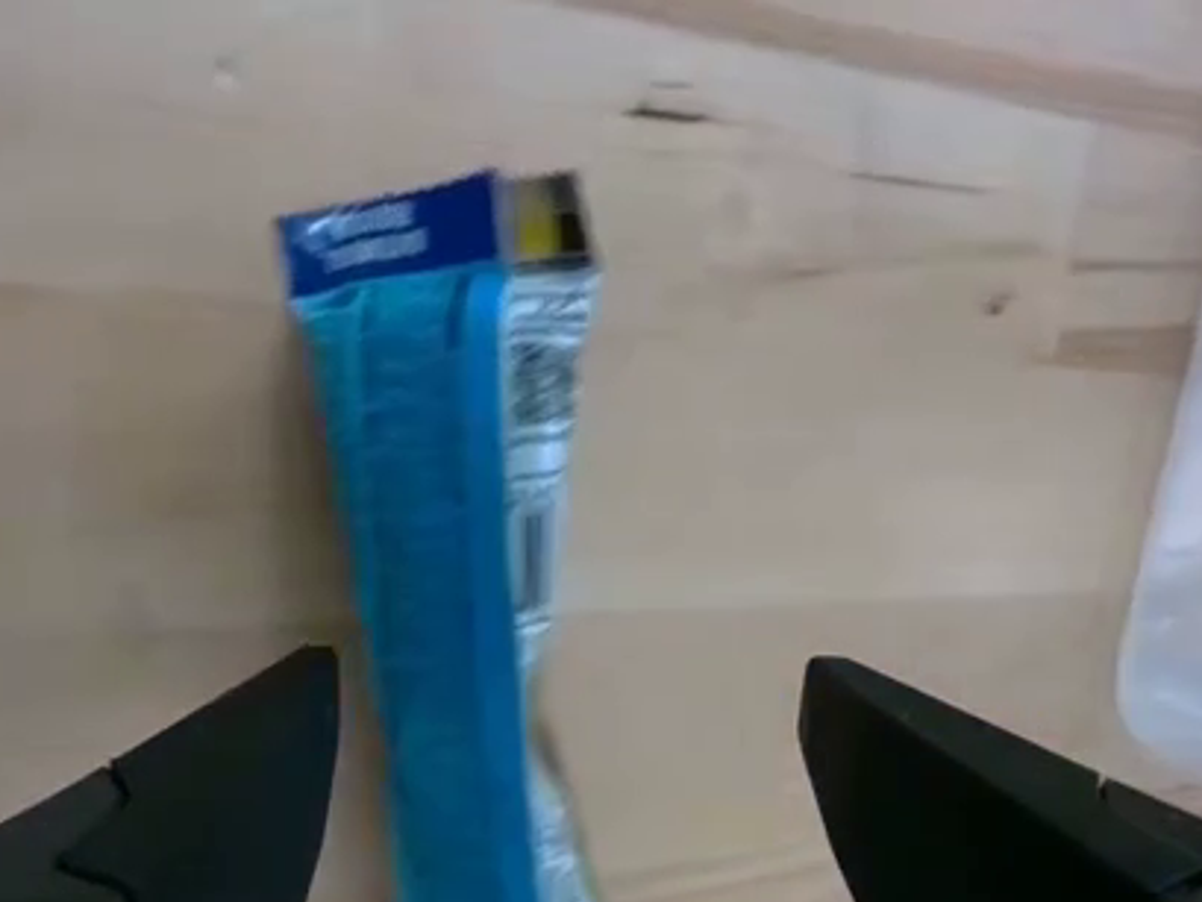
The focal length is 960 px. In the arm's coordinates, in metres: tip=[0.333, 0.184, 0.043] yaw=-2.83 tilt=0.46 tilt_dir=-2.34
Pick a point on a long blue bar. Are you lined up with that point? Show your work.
Long blue bar: pixel (436, 589)
Going straight down, the gripper lands at: (528, 665)
Offset right in the picture ≈ -0.011 m
Offset up in the picture ≈ 0.011 m
Picture right, in the arm's axes = (cos(yaw), sin(yaw)) = (cos(-2.83), sin(-2.83)) = (-0.952, -0.307)
Picture up, in the arm's axes = (-sin(yaw), cos(yaw)) = (0.307, -0.952)
Move = offset right × picture right + offset up × picture up = -0.011 × (-0.952, -0.307) + 0.011 × (0.307, -0.952) = (0.014, -0.007) m
Target = tip + move = (0.333, 0.184) + (0.014, -0.007) = (0.347, 0.177) m
Length of the move = √(0.014² + (-0.007)²) = 0.016 m
Lined up (within 0.02 m)? 0.016 < 0.02, so yes
